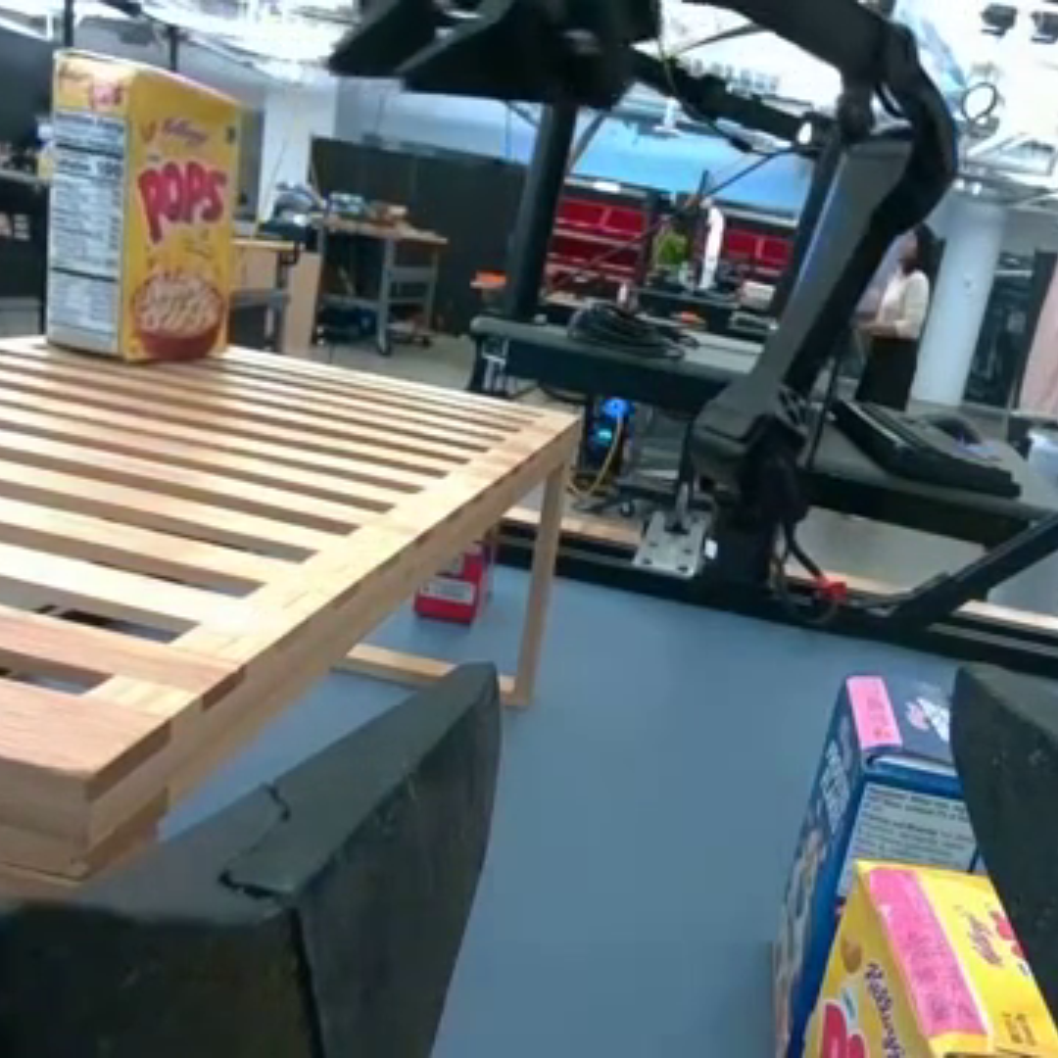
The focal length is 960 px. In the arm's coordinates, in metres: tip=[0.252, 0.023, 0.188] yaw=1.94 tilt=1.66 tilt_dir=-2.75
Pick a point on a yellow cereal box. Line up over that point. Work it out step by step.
Yellow cereal box: at (142, 260)
Going straight down, the gripper lands at: (674, 955)
Offset right in the image ≈ -0.236 m
Offset up in the image ≈ 0.324 m
Image right, in the arm's axes = (cos(yaw), sin(yaw)) = (cos(1.94), sin(1.94)) = (-0.361, 0.933)
Image up, in the arm's axes = (-sin(yaw), cos(yaw)) = (-0.933, -0.361)
Move = offset right · image right + offset up · image up = -0.236 · (-0.361, 0.933) + 0.324 · (-0.933, -0.361) = (-0.217, -0.337) m
New position = tip + move = (0.252, 0.023) + (-0.217, -0.337) = (0.035, -0.314) m
Distance to move = √((-0.217)² + (-0.337)²) = 0.401 m
Already lined up (within 0.02 m)? 0.401 ≥ 0.02, so no
